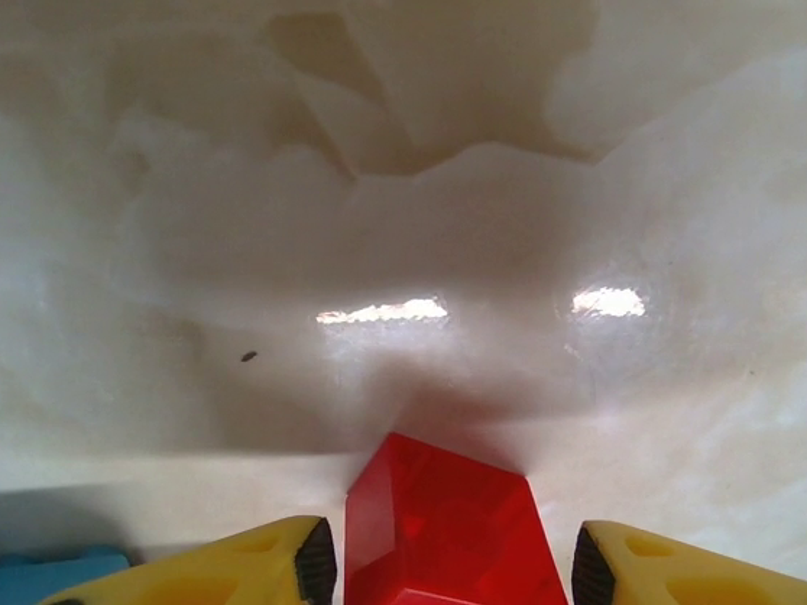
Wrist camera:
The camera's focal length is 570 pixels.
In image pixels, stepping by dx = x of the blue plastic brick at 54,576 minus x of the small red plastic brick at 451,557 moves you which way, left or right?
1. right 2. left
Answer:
2
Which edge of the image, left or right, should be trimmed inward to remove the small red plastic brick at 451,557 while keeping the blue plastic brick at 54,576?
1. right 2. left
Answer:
1
